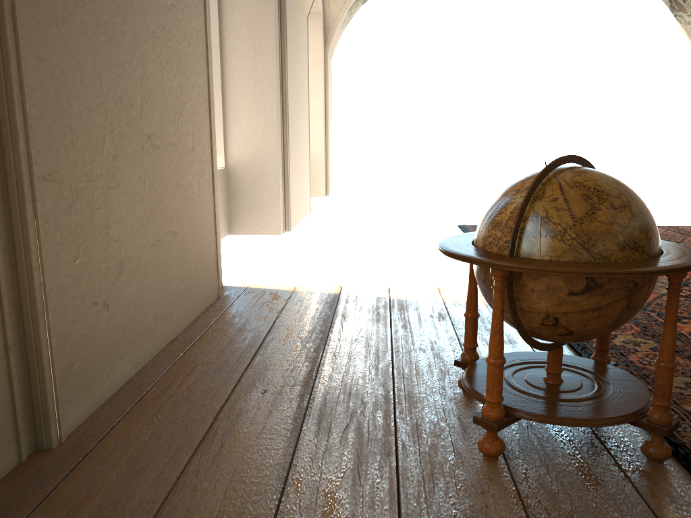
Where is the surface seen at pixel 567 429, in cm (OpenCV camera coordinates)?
(119, 85, 320)

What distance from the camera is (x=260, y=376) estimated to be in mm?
3947

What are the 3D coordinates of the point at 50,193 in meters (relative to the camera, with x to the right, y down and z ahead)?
(-1.46, -0.38, 2.97)

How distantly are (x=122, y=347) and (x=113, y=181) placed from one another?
1042 mm

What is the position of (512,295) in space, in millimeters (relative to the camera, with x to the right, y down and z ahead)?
(788, 114, 2824)

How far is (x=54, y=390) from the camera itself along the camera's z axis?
119 inches

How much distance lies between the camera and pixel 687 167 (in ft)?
60.5

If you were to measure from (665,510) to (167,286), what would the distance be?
11.6ft

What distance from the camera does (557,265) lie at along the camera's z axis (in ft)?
8.43

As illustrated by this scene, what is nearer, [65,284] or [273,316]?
[65,284]

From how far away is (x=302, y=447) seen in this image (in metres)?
3.02

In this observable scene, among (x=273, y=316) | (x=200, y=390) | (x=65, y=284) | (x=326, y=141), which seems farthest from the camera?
(x=326, y=141)

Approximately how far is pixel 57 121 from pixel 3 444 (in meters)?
1.58

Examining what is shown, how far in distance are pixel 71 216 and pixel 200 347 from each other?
1.64 metres

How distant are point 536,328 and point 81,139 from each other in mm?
2598

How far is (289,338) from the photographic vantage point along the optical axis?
4722 mm

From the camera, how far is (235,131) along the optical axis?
393 inches

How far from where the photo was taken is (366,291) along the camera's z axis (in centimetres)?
625

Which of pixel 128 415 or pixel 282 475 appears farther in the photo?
pixel 128 415

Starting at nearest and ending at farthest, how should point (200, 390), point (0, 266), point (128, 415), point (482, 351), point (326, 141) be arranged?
point (0, 266)
point (128, 415)
point (200, 390)
point (482, 351)
point (326, 141)

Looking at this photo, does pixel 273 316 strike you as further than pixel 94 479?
Yes

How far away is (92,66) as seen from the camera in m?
3.39

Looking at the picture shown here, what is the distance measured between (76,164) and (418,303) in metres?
3.46
